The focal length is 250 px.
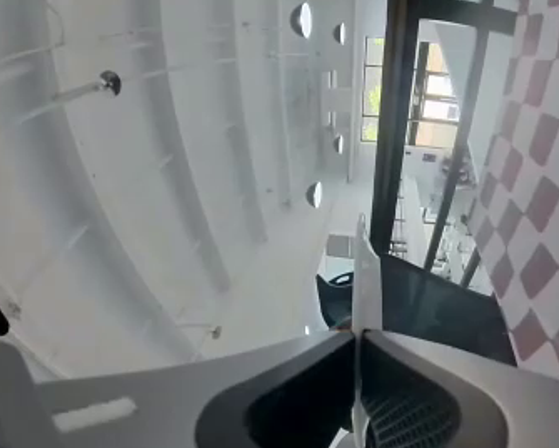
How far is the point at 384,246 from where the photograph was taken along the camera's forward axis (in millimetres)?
880

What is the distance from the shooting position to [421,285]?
67.4cm

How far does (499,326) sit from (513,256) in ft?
1.262

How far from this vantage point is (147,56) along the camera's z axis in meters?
3.028

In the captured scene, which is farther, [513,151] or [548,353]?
[513,151]

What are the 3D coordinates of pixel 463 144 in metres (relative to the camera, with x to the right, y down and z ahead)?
(0.530, -0.243, 0.597)

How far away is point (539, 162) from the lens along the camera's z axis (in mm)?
286

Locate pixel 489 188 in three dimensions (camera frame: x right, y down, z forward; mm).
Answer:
(526, -93, 494)

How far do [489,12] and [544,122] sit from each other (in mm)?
388

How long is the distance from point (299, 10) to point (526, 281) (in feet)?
14.589

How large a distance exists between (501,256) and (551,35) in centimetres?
47.5

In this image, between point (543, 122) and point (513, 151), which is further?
point (513, 151)

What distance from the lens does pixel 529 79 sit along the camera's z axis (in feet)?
0.982

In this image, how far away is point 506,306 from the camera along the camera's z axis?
14.53 inches

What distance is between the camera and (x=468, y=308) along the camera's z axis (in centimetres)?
62.3

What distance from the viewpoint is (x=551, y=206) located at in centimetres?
25.5

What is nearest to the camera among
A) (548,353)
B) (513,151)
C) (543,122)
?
(548,353)

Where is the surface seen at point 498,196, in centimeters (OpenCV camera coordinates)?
(50.6, -6.5, 44.8)

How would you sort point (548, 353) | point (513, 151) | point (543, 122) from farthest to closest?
point (513, 151) > point (543, 122) > point (548, 353)

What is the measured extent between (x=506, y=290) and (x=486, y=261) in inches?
4.87

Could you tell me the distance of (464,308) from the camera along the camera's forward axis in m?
0.633

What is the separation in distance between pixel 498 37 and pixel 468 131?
284 millimetres
